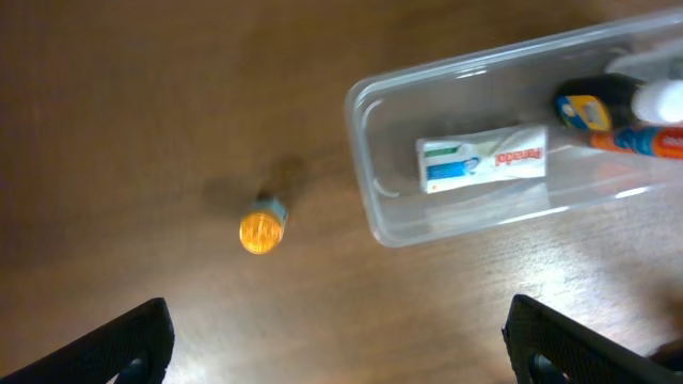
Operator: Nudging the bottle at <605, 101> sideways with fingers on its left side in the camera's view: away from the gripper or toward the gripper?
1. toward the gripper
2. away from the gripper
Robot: 2
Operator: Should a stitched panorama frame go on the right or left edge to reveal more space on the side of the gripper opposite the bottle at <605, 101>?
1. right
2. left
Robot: 2
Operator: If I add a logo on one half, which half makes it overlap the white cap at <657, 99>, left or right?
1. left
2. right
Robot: 2
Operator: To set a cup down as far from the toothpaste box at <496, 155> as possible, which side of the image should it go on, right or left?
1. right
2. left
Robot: 2
